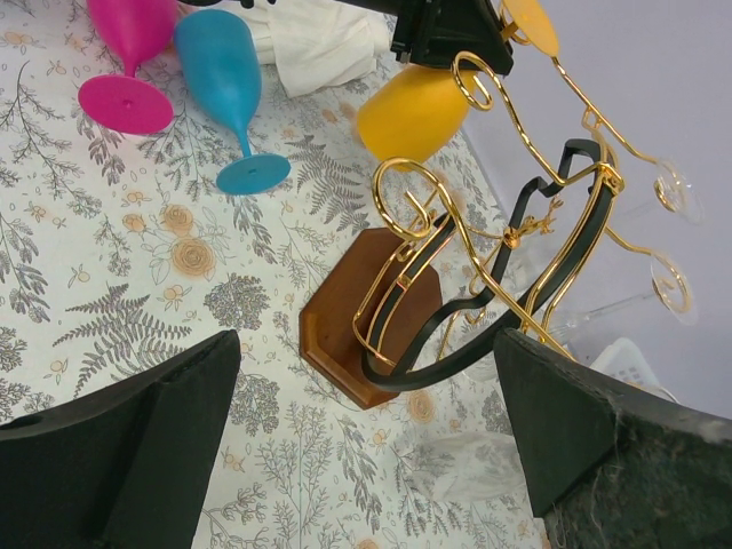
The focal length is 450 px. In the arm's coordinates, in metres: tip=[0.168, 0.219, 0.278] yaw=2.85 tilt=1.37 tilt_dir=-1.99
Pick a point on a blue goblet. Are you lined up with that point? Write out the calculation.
Blue goblet: at (214, 45)
Where the gripper would land if lowered straight down: (184, 430)
Offset right in the image ≈ -0.050 m (measured parallel to the ground, though from here the point appears right of the landing spot)
Offset up in the image ≈ 0.350 m
Image right, in the arm's axes = (cos(yaw), sin(yaw)) = (cos(2.85), sin(2.85)) = (-0.958, 0.287)
Image up, in the arm's axes = (-sin(yaw), cos(yaw)) = (-0.287, -0.958)
Move = offset right * image right + offset up * image up = -0.050 * (-0.958, 0.287) + 0.350 * (-0.287, -0.958) = (-0.053, -0.350) m
Target = tip + move = (0.168, 0.219) + (-0.053, -0.350) = (0.115, -0.131) m
Distance to move = sqrt((-0.053)^2 + (-0.350)^2) = 0.354 m
Lined up (within 0.02 m)? 0.354 >= 0.02, so no
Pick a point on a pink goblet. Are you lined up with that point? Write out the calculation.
Pink goblet: at (135, 28)
Where the gripper would land if lowered straight down: (184, 430)
Offset right in the image ≈ -0.117 m
Offset up in the image ≈ 0.338 m
Image right, in the arm's axes = (cos(yaw), sin(yaw)) = (cos(2.85), sin(2.85)) = (-0.958, 0.287)
Image up, in the arm's axes = (-sin(yaw), cos(yaw)) = (-0.287, -0.958)
Move = offset right * image right + offset up * image up = -0.117 * (-0.958, 0.287) + 0.338 * (-0.287, -0.958) = (0.015, -0.357) m
Target = tip + move = (0.168, 0.219) + (0.015, -0.357) = (0.183, -0.138) m
Distance to move = sqrt(0.015^2 + (-0.357)^2) = 0.357 m
Lined up (within 0.02 m)? 0.357 >= 0.02, so no
